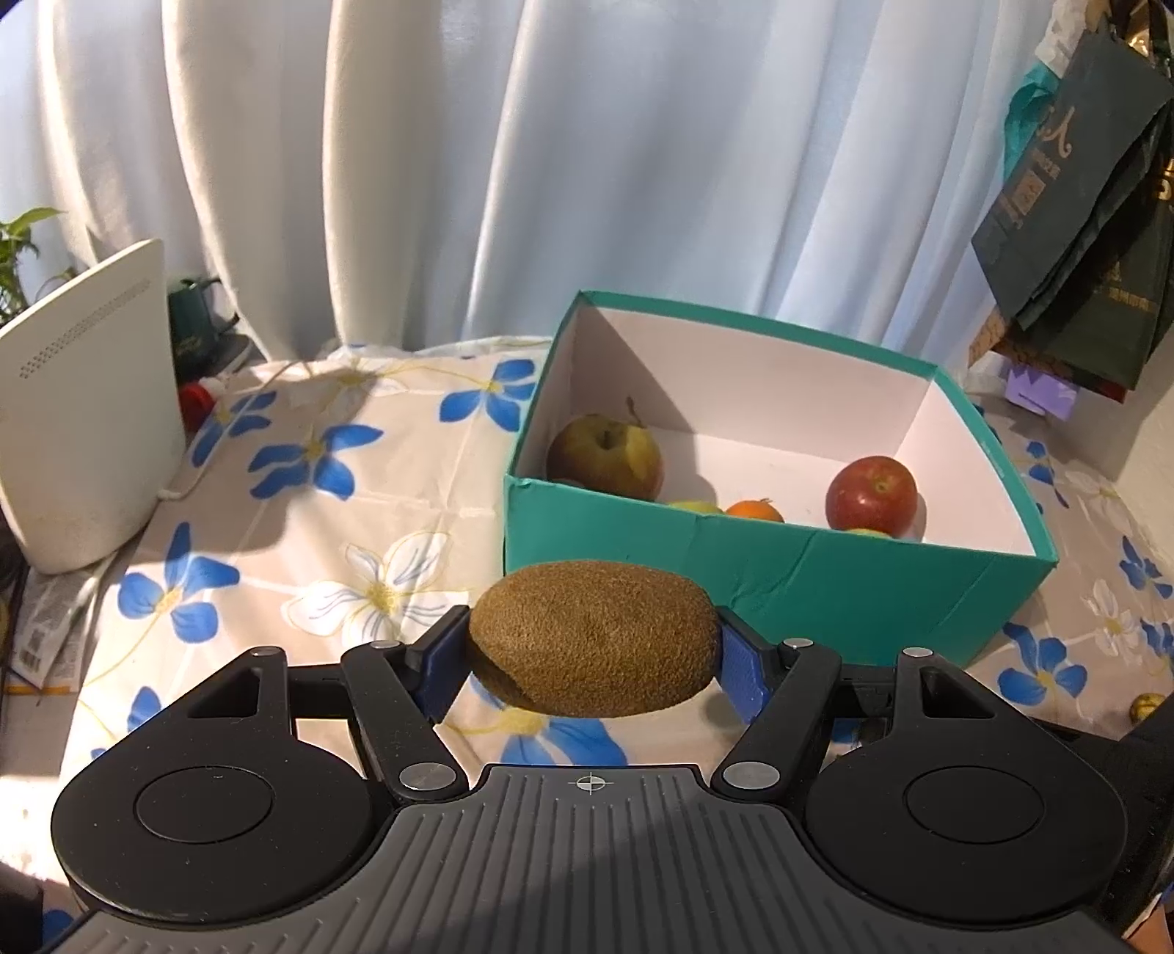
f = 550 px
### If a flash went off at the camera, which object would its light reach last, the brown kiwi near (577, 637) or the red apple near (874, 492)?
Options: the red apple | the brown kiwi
the red apple

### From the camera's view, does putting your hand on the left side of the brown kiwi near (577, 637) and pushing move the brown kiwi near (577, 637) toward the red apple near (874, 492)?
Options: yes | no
yes

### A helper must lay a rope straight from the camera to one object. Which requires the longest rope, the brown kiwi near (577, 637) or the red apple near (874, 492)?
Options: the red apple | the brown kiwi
the red apple

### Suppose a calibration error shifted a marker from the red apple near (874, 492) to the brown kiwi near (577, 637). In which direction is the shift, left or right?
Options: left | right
left

